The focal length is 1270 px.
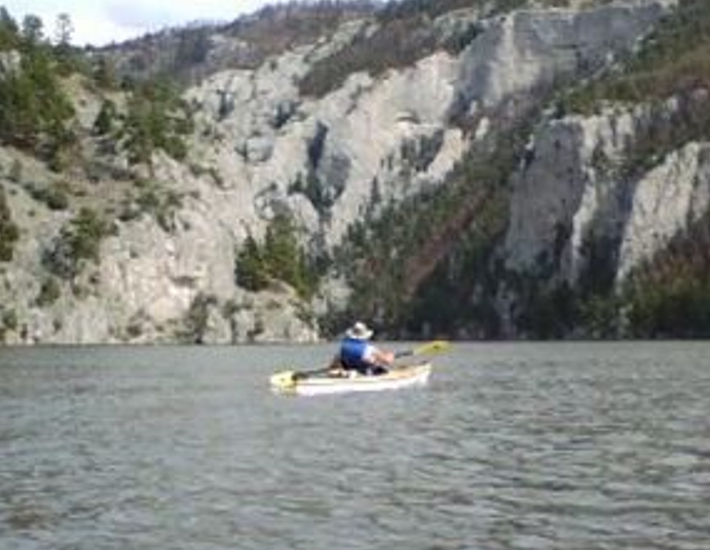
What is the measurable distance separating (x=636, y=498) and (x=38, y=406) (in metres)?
23.8

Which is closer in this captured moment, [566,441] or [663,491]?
[663,491]

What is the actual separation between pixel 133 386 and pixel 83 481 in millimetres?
28152

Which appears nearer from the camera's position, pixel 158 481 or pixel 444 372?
pixel 158 481

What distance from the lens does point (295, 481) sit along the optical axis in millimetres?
21370

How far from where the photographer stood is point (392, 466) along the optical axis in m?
22.9

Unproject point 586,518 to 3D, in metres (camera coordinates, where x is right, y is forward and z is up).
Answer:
(3.09, 16.63, -3.27)

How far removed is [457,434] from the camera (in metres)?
28.6

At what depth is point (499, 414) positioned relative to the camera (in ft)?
113

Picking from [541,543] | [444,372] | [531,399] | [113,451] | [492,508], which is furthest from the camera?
[444,372]

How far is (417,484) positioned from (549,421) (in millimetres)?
11706

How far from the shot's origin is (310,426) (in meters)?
31.1

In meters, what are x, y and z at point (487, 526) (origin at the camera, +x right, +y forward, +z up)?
(1.71, 16.34, -3.28)

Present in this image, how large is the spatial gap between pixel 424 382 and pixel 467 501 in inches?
1229

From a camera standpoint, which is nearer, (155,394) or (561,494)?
(561,494)

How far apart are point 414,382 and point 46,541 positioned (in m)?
30.6

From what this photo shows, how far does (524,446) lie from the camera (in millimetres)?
25755

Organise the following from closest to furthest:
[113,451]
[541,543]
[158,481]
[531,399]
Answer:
[541,543]
[158,481]
[113,451]
[531,399]

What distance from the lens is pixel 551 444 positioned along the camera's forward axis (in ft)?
85.6

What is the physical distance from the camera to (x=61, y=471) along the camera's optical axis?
2269 centimetres

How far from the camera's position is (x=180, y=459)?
24694 millimetres

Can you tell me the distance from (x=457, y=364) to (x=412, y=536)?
191 feet

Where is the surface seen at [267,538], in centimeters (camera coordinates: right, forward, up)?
(-108, 1601, -332)
